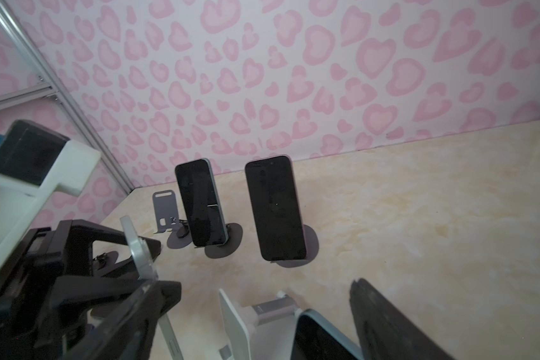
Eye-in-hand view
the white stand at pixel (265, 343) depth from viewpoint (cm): 27.0
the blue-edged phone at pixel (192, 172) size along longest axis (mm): 144
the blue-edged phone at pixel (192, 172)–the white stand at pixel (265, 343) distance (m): 0.256
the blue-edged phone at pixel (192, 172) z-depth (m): 0.372
